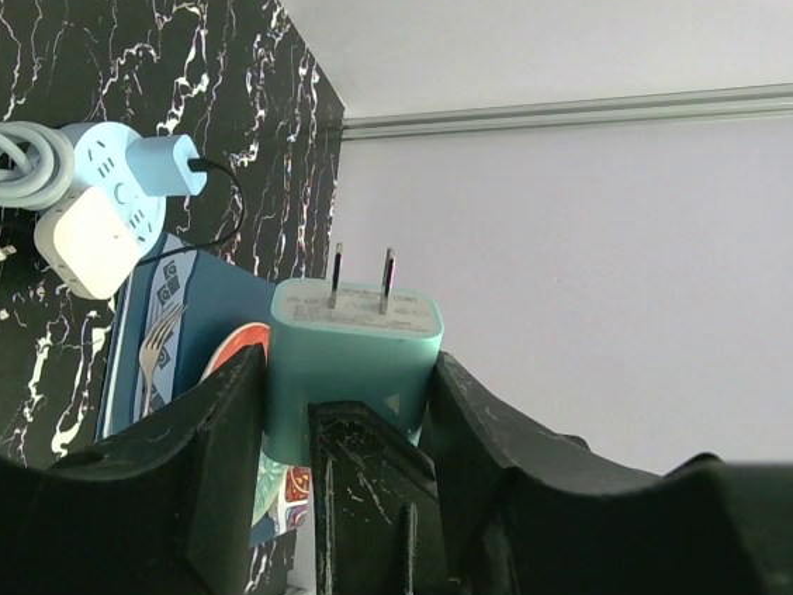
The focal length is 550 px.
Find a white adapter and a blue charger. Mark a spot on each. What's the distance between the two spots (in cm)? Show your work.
White adapter: at (87, 239), depth ~ 34.2 cm
Blue charger: at (165, 169), depth ~ 39.3 cm
Gap in the image plane ~ 6.4 cm
Depth gap = 39.3 - 34.2 = 5.1 cm
Distance = sqrt(gap in the image plane**2 + depth gap**2) = sqrt(6.4**2 + 5.1**2) = 8.2 cm
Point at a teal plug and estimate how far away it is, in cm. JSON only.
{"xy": [355, 338], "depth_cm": 12.5}
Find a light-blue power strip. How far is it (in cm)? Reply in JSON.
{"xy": [101, 162], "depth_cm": 37.3}
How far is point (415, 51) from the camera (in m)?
0.741
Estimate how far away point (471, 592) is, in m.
0.096
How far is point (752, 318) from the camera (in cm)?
70.0
